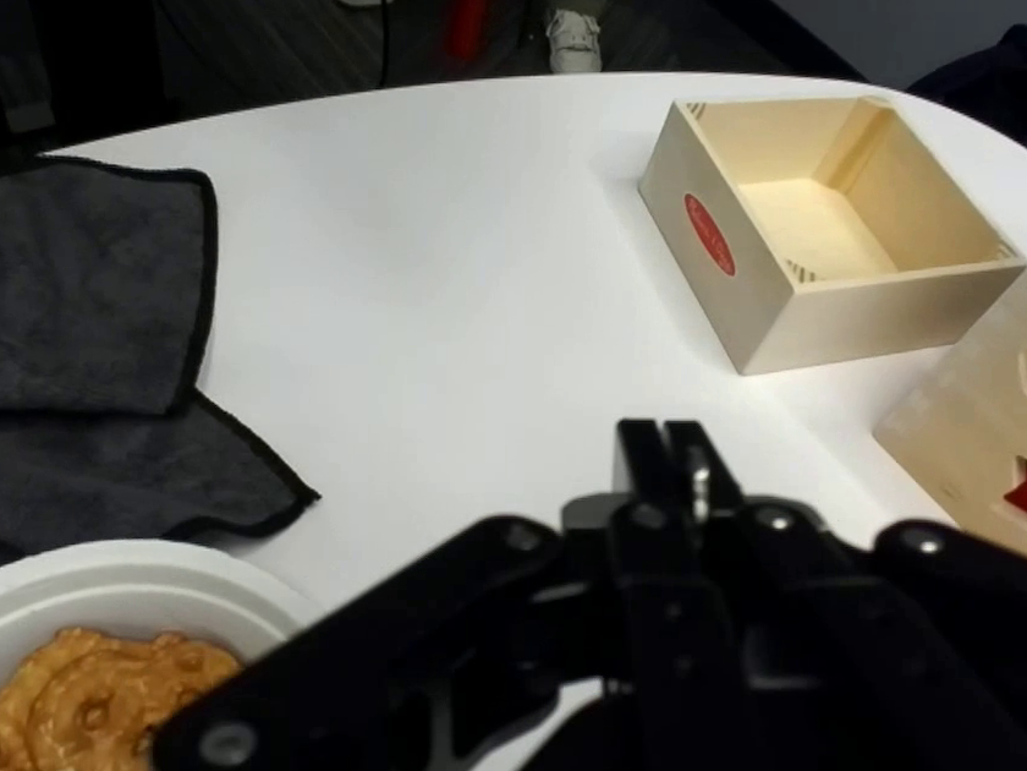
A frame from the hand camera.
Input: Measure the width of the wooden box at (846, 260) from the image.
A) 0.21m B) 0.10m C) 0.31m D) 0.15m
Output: D
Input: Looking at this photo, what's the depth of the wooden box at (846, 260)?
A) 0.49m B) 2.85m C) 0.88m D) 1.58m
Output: A
